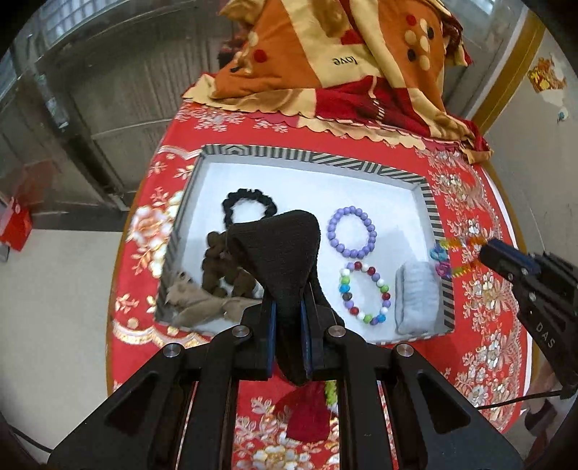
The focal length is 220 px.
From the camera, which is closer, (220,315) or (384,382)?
(384,382)

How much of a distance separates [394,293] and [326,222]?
0.401 ft

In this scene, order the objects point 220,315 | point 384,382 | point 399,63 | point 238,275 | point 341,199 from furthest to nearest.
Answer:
1. point 399,63
2. point 341,199
3. point 238,275
4. point 220,315
5. point 384,382

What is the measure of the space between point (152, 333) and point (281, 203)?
0.219m

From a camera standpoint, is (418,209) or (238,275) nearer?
(238,275)

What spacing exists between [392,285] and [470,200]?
11.80 inches

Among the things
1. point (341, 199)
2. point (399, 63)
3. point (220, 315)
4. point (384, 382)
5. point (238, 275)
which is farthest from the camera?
point (399, 63)

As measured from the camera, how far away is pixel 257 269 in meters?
0.106

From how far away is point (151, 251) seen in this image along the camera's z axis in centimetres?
23.2

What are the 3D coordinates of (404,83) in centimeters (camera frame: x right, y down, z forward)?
(25.4, -32.7, 34.2)

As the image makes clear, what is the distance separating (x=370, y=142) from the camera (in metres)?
0.357

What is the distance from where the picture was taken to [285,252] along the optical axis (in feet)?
0.373

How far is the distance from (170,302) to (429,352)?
306 mm

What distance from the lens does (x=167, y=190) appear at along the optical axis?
0.884ft

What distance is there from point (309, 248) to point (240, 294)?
11.5 centimetres

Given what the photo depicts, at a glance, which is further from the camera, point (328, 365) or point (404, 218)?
point (404, 218)

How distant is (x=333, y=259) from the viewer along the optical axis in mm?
252

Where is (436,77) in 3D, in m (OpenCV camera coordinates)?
(0.411, -0.431, 0.382)

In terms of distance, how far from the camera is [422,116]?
1.258 feet

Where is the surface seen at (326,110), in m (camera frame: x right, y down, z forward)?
(0.074, -0.231, 0.357)

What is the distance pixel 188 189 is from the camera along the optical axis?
239mm

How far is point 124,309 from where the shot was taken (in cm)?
19.1

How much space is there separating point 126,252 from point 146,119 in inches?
27.48
